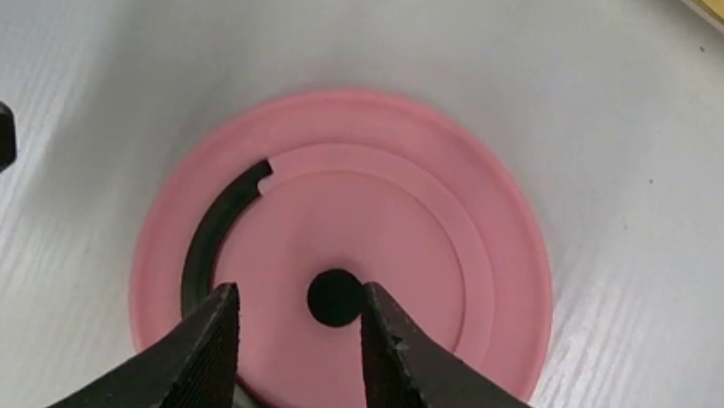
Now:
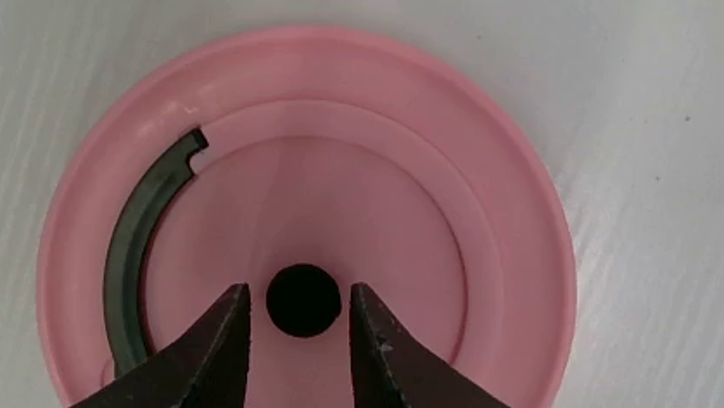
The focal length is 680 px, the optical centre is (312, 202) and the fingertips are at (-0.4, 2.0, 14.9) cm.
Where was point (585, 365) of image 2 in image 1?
[560, 372]
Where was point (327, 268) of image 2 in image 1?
[357, 274]
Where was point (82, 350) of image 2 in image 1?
[160, 321]
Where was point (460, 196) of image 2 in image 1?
[463, 226]
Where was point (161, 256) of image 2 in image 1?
[228, 254]
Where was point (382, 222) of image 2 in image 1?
[402, 241]
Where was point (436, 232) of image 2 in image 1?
[443, 253]
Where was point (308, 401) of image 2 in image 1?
[331, 382]
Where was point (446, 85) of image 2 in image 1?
[457, 140]
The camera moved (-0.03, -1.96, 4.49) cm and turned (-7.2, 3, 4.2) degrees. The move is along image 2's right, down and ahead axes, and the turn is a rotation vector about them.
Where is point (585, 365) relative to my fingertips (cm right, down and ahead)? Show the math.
In image 1: (560, 372)
Lens distortion: small
Corrected for the turn = (560, 372) rotated by (7.2, -3, -4.2) degrees = (524, 265)
Disparity in y = 265 − 365 = -100 px
Pixels from centre = 265 − 202 = 63 px
Depth = (focal length × move down − pixels from centre × move ahead) ÷ disparity = (680 × (-1.96) − 63 × 4.49) ÷ (-100) = (-1332.8 − 282.87) ÷ (-100) = -1615.67 ÷ (-100) = 16.2 cm
Right of the camera = (x − centre x) × depth ÷ focal length = (585 − 312) × 16.2 ÷ 680 = 6.5 cm
Down from the camera = (y − centre y) × depth ÷ focal length = (365 − 202) × 16.2 ÷ 680 = 3.9 cm
Offset = (right, down, depth) − fingertips = (6.5, 3.9, 16.2) − (-0.4, 2.0, 14.9) = (6.9, 1.9, 1.3) cm
Is that point where the fingertips would close? no
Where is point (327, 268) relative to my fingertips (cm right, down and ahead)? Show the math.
In image 1: (357, 274)
Lens distortion: small
Corrected for the turn = (357, 274) rotated by (7.2, -3, -4.2) degrees = (323, 186)
Disparity in y = 186 − 268 = -82 px
Pixels from centre = 186 − 202 = -16 px
Depth = (focal length × move down − pixels from centre × move ahead) ÷ disparity = (680 × (-1.96) − (-16) × 4.49) ÷ (-82) = (-1332.8 − (-71.84)) ÷ (-82) = -1260.96 ÷ (-82) = 15.4 cm
Right of the camera = (x − centre x) × depth ÷ focal length = (327 − 312) × 15.4 ÷ 680 = 0.3 cm
Down from the camera = (y − centre y) × depth ÷ focal length = (268 − 202) × 15.4 ÷ 680 = 1.5 cm
Offset = (right, down, depth) − fingertips = (0.3, 1.5, 15.4) − (-0.4, 2.0, 14.9) = (0.7, -0.5, 0.5) cm
Is that point where the fingertips would close? maybe
